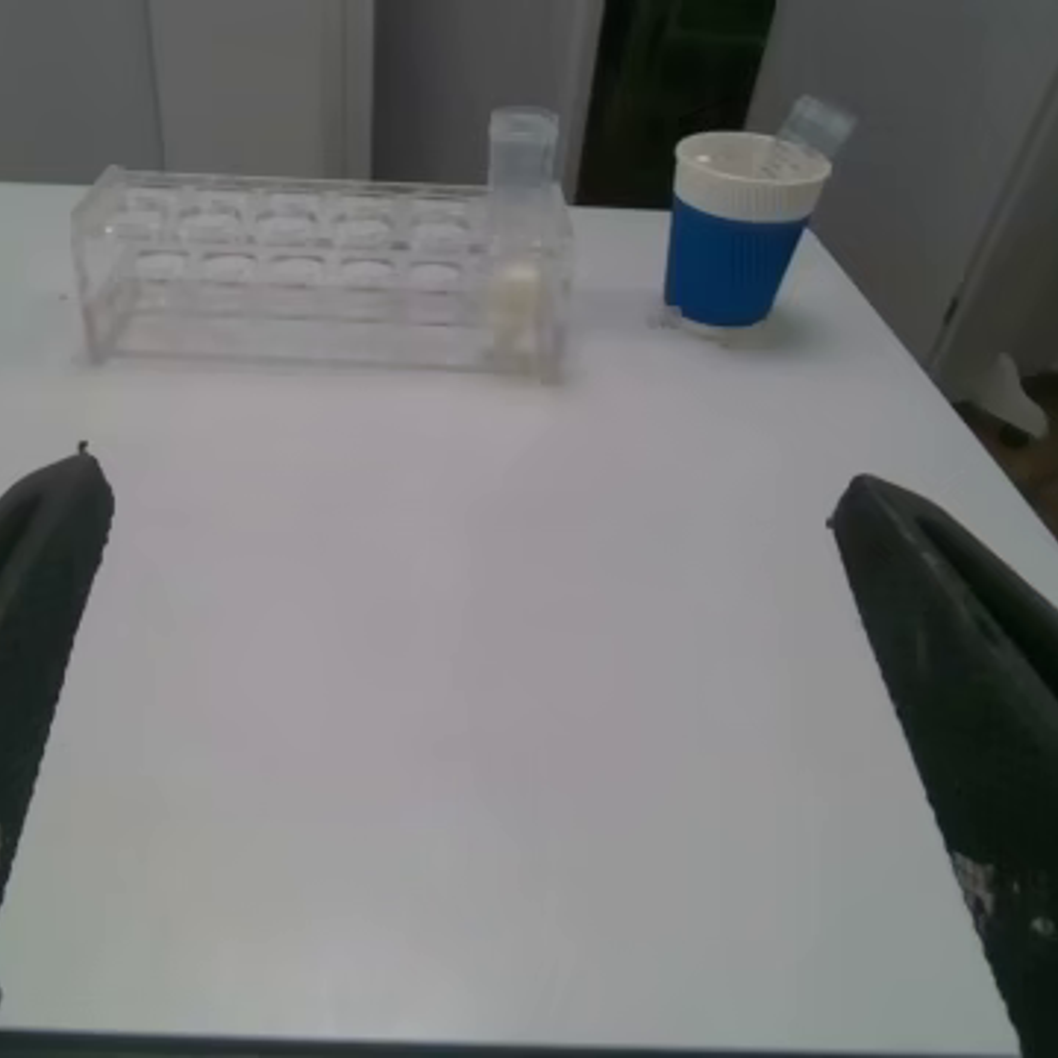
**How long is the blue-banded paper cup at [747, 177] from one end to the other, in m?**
0.099m.

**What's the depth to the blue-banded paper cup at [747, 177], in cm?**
45.9cm.

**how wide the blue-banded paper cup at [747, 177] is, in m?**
0.066m.

